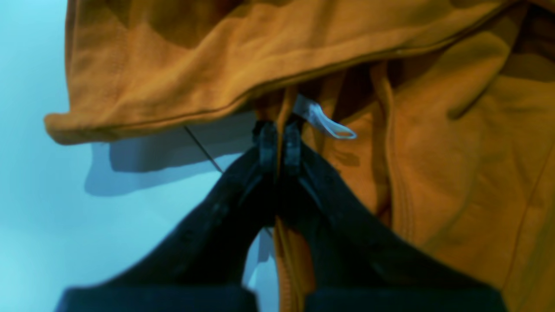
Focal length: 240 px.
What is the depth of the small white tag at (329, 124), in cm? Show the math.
True span ≈ 3.4 cm
Endpoints: (295, 101), (350, 139)
Span in the image = √((350 − 295)² + (139 − 101)²) = 67 px
Distance from the camera = focal length × true span / span in the image = 240 × 3.4 / 67 = 12.2 cm
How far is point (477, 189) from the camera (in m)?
0.12
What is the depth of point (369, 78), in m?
0.13
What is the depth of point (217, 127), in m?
0.13
